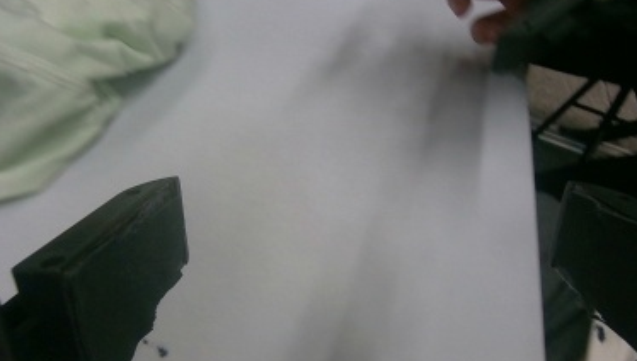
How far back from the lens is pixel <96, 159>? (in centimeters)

~19.8 centimeters

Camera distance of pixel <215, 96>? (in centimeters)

~23.9 centimeters

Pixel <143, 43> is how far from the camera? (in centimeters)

~20.8 centimeters

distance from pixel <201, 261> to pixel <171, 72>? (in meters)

~0.138 meters

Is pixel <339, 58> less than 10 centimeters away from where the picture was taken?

no

